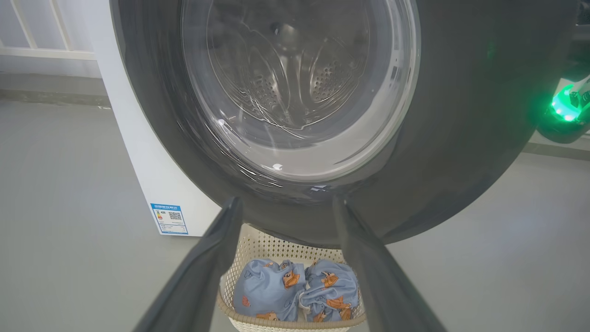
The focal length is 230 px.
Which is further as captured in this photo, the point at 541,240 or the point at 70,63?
the point at 70,63

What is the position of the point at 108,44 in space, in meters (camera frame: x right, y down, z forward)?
(-0.265, -0.167, 0.313)

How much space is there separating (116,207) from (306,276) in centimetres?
55.2

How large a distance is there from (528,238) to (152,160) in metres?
1.105

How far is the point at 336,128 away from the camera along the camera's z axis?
0.417m

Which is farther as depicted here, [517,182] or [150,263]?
[517,182]

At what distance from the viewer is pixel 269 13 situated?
1.083ft

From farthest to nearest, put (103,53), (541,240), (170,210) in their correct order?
1. (541,240)
2. (170,210)
3. (103,53)

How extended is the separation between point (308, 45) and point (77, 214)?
0.719m

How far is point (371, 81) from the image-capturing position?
37.3cm

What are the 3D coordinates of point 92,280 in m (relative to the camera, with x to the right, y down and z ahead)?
(-0.424, 0.247, 0.460)

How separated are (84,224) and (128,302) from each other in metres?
0.270

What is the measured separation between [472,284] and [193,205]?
703 millimetres

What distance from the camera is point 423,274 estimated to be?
1.873 feet

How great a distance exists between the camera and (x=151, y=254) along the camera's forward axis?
20.71 inches

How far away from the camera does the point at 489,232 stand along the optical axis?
72.0 centimetres

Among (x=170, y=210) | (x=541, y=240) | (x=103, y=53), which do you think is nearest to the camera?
(x=103, y=53)

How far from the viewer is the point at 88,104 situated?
3.524 feet

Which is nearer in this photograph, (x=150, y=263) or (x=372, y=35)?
(x=372, y=35)

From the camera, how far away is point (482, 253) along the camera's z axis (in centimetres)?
64.7

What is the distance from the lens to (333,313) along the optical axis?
1.347 ft

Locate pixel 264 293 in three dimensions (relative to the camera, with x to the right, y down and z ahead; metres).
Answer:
(-0.054, 0.237, 0.408)

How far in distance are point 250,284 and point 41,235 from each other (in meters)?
0.545
